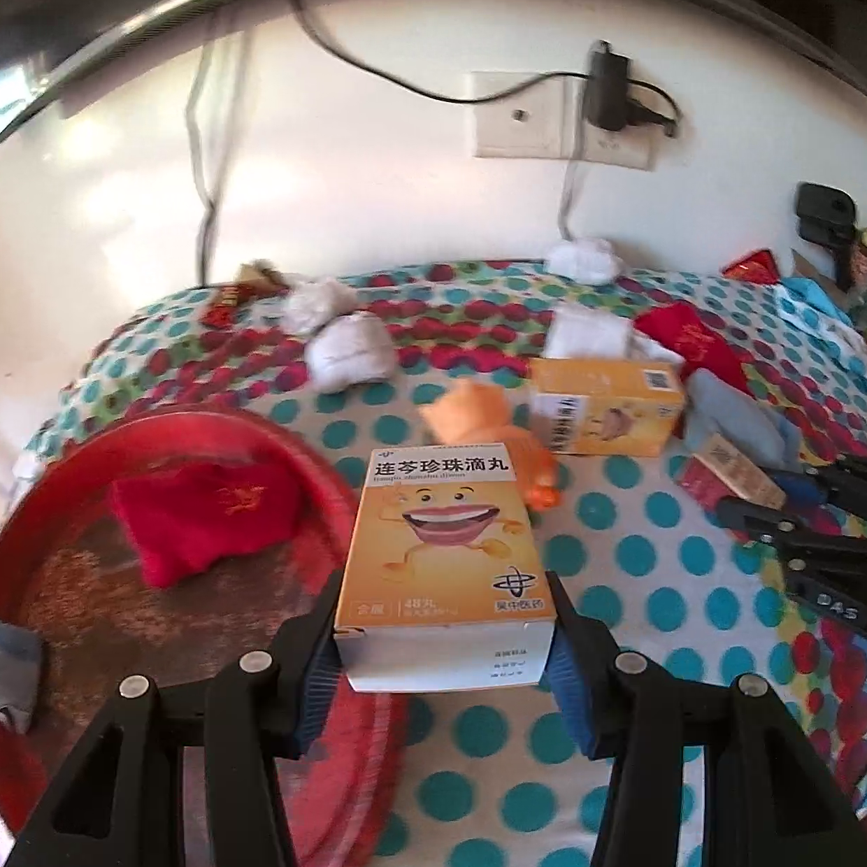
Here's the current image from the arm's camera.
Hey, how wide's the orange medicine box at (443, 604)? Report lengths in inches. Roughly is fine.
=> Side to side, the width of the orange medicine box at (443, 604) is about 2 in.
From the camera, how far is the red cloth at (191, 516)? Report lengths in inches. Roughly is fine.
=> As far as I can tell, the red cloth at (191, 516) is 7 in from the camera.
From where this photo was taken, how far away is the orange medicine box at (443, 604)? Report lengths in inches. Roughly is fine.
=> In this image, the depth of the orange medicine box at (443, 604) is roughly 4 in.
